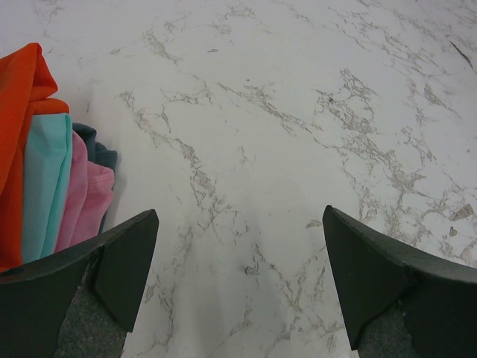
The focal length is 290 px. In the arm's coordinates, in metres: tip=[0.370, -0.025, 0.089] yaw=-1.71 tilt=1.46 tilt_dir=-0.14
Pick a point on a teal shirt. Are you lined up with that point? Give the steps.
Teal shirt: at (48, 149)
Going straight down, the gripper lands at: (239, 262)
Gap right in the picture ≈ -0.117 m
Gap up in the picture ≈ 0.046 m
Picture right, in the arm's axes = (cos(yaw), sin(yaw)) = (cos(-1.71), sin(-1.71)) = (-0.139, -0.990)
Picture up, in the arm's axes = (-sin(yaw), cos(yaw)) = (0.990, -0.139)
Move = gap right · picture right + gap up · picture up = -0.117 · (-0.139, -0.990) + 0.046 · (0.990, -0.139) = (0.062, 0.109) m
New position = tip + move = (0.370, -0.025) + (0.062, 0.109) = (0.432, 0.084) m
Length of the move = √(0.062² + 0.109²) = 0.125 m
Lined up (within 0.02 m)? 0.125 ≥ 0.02, so no
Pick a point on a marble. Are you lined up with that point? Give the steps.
Marble: at (250, 115)
Going straight down, the gripper lands at: (239, 262)
Gap right in the picture ≈ 0.010 m
Gap up in the picture ≈ 0.143 m
Picture right, in the arm's axes = (cos(yaw), sin(yaw)) = (cos(-1.71), sin(-1.71)) = (-0.139, -0.990)
Picture up, in the arm's axes = (-sin(yaw), cos(yaw)) = (0.990, -0.139)
Move = gap right · picture right + gap up · picture up = 0.010 · (-0.139, -0.990) + 0.143 · (0.990, -0.139) = (0.140, -0.030) m
New position = tip + move = (0.370, -0.025) + (0.140, -0.030) = (0.510, -0.055) m
Length of the move = √(0.140² + (-0.030)²) = 0.143 m
Lined up (within 0.02 m)? 0.143 ≥ 0.02, so no
